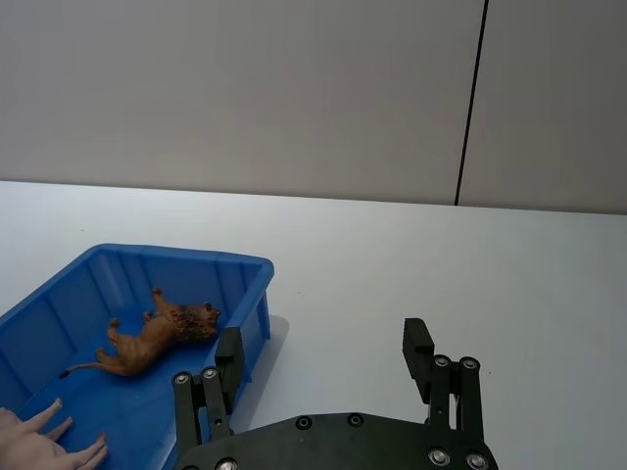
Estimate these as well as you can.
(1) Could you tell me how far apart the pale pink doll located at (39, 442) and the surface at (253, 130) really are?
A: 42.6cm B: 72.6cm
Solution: A
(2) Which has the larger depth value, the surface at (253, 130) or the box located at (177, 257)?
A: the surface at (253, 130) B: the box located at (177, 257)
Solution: A
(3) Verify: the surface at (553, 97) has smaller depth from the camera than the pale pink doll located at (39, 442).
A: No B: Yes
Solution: A
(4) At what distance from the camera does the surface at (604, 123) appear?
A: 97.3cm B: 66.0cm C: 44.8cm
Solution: C
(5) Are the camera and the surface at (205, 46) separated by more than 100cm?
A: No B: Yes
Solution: A
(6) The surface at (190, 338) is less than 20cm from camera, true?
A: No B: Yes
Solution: A
